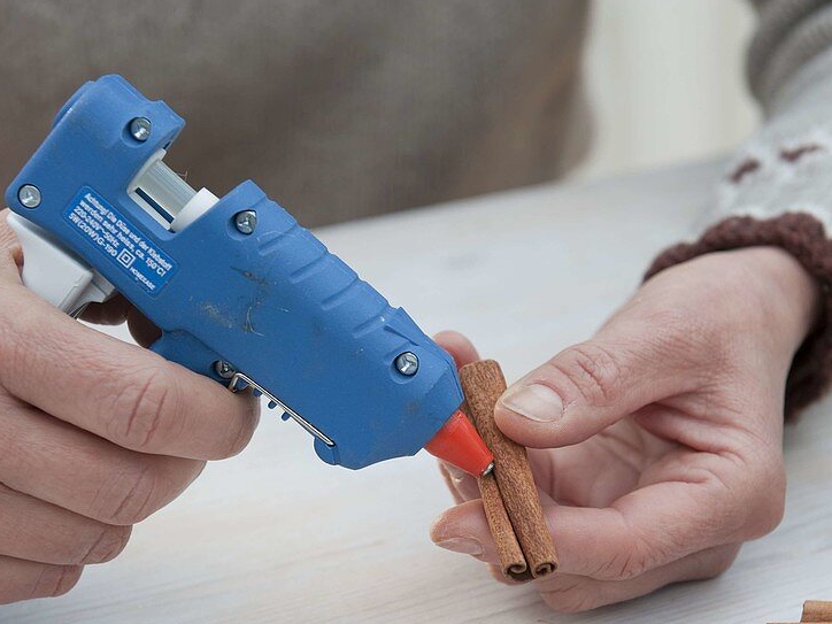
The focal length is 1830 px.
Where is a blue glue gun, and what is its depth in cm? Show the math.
Pixel: (229, 287)
Endpoints: (39, 151), (486, 469)
Size in the image = sqrt((486 - 39)^2 + (469 - 151)^2) = 549 px
Physical size ≈ 14.6 cm
Depth = focal length * physical size / size in the image = 1830 * 14.6 / 549 = 48.7 cm
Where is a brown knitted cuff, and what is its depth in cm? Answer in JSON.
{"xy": [819, 266], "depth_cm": 61.2}
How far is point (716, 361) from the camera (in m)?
0.558
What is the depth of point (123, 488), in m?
0.505
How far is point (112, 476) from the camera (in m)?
0.502
